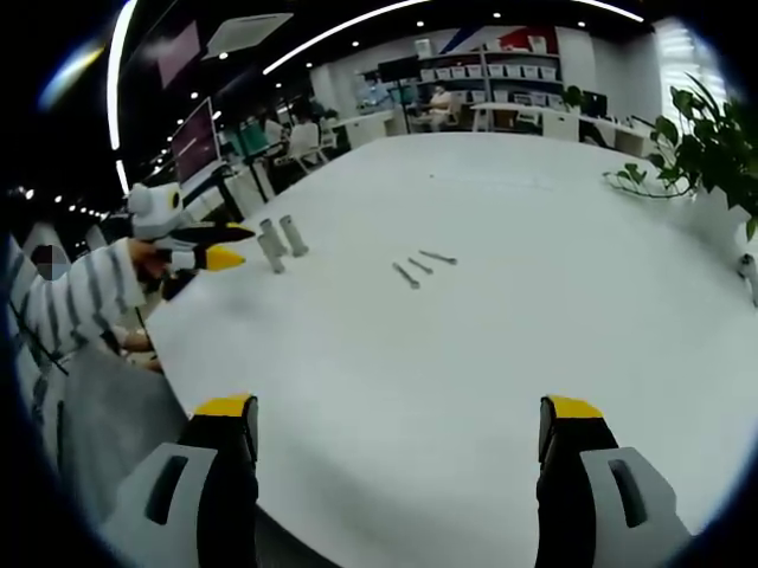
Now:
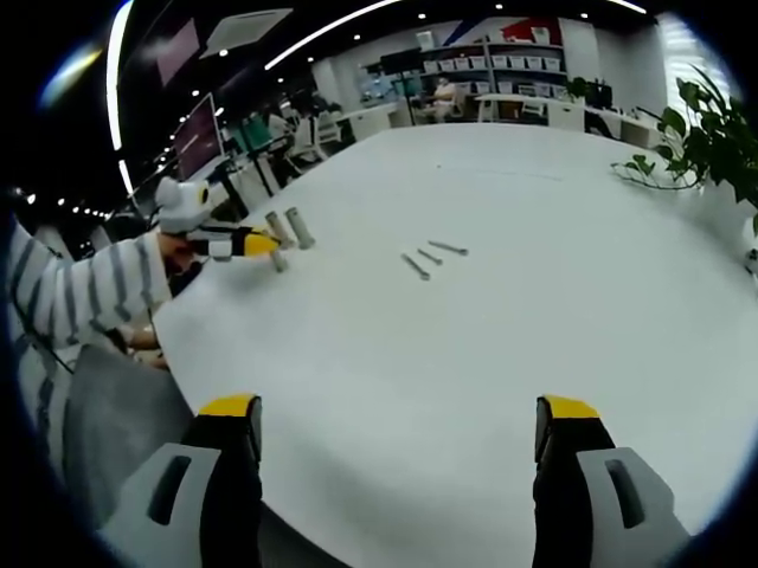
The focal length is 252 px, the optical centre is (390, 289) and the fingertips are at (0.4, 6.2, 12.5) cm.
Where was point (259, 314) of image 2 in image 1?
[252, 319]
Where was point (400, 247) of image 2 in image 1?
[392, 256]
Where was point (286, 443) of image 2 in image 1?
[282, 444]
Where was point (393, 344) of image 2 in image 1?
[385, 350]
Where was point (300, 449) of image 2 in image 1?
[296, 449]
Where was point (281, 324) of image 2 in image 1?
[274, 329]
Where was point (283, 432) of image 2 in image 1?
[279, 433]
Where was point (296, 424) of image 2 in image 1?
[291, 425]
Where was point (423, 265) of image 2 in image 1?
[414, 274]
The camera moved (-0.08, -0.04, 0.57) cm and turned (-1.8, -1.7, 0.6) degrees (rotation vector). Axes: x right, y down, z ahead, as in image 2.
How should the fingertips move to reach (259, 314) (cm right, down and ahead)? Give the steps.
In image 1: (252, 319)
Lens distortion: too large to triangulate
Depth ≈ 28.0 cm
Right of the camera ≈ -16.2 cm
Down from the camera ≈ 3.1 cm
Offset = (right, down, depth) − fingertips = (-16.2, 3.1, 28.0) − (0.4, 6.2, 12.5) = (-16.6, -3.1, 15.5) cm
Between the fingers? no
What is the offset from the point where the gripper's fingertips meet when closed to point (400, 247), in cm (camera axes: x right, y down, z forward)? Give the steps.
In image 1: (392, 256)
Lens distortion: small
Corrected for the turn = (392, 256) rotated by (1.8, 1.7, -0.6) degrees = (399, 248)
Disparity in x = 399 − 400 = -1 px, too small to triangulate
Depth ≈ 30.2 cm
Right of the camera = (x − centre x) × depth ÷ focal length = (400 − 390) × 30.2 ÷ 252 = 1.2 cm
Down from the camera = (y − centre y) × depth ÷ focal length = (247 − 289) × 30.2 ÷ 252 = -5.0 cm
Offset = (right, down, depth) − fingertips = (1.2, -5.0, 30.2) − (0.4, 6.2, 12.5) = (0.8, -11.2, 17.7) cm
Between the fingers? no
